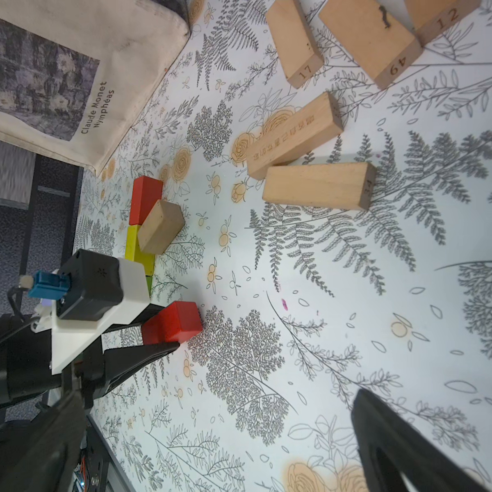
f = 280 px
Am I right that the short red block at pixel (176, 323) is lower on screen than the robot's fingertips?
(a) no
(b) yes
a
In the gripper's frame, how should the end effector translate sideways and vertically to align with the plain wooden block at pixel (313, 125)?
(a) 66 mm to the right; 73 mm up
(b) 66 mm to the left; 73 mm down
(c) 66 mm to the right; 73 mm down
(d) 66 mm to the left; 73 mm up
a
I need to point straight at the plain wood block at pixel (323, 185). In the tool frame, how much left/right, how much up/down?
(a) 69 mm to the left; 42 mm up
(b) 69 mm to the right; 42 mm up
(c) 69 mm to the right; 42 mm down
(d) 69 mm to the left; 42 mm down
b
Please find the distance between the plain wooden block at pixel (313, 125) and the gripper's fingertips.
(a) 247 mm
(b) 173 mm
b
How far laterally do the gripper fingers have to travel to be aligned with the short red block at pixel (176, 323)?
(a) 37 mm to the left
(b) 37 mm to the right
a
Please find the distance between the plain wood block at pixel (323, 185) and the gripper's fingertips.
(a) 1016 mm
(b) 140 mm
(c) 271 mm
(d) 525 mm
b
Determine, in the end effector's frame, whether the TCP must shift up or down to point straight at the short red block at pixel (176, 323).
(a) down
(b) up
a
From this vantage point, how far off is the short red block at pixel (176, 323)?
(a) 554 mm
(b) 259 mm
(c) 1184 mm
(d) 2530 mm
b
